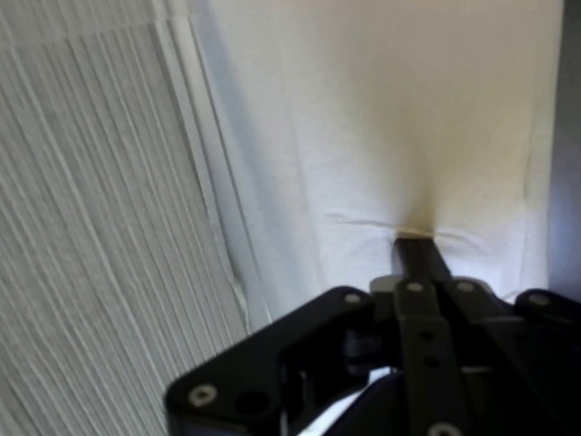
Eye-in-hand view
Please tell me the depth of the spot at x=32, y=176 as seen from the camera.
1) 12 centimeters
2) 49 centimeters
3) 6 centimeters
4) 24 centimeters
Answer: 1
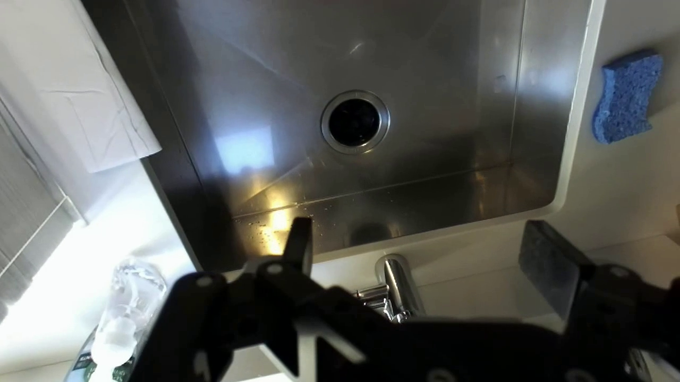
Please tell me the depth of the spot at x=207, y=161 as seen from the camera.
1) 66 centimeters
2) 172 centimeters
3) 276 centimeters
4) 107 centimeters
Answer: 1
